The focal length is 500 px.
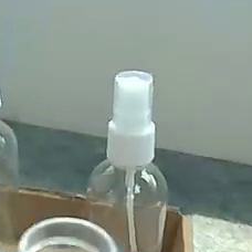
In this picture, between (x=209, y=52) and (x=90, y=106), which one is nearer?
(x=209, y=52)

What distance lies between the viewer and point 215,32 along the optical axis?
17.00 inches

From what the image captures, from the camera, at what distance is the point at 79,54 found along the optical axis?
1.515 feet

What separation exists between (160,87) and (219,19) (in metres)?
0.077

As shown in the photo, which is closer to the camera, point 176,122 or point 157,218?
point 157,218

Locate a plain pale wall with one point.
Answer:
[248, 24]

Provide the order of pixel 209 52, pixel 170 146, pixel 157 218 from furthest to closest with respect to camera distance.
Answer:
pixel 170 146, pixel 209 52, pixel 157 218

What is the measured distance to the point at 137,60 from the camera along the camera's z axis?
45.4 cm

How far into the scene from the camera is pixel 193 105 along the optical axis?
460 mm

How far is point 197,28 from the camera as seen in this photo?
43.3 centimetres

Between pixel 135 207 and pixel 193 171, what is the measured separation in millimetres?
213

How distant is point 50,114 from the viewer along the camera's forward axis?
1.613ft

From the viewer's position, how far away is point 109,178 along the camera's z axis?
0.240m

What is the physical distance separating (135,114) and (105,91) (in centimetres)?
24.7

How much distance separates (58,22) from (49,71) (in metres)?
0.048

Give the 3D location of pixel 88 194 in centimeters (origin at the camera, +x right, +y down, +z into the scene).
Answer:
(-1.9, 3.5, 25.2)

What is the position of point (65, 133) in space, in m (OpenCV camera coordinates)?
(-0.059, 0.007, 0.488)

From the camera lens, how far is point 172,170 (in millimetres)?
445
